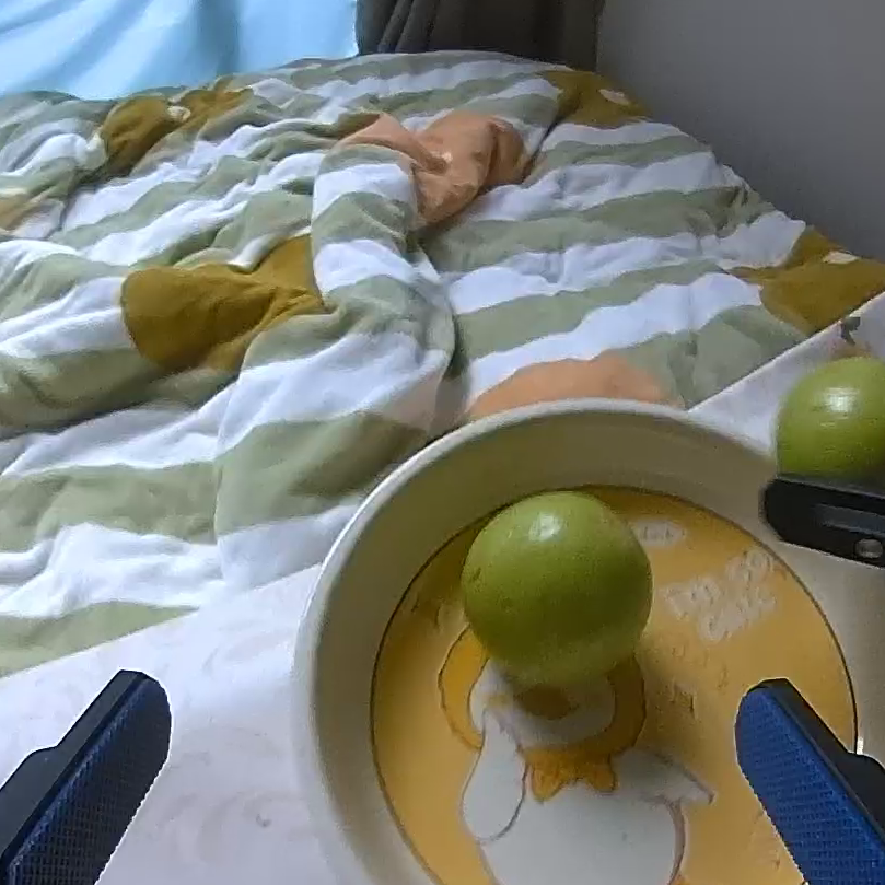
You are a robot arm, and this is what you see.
Give me the depth of the green apple located at x=555, y=580. In inches, please. Just the number.

6.7

How wide is the green apple located at x=555, y=580, for grasping purposes? In inches, please. Just the number.

2.0

Can you estimate how far the green apple located at x=555, y=580 is from the striped quilt located at x=92, y=377? In inches, please. Just the number.

18.0

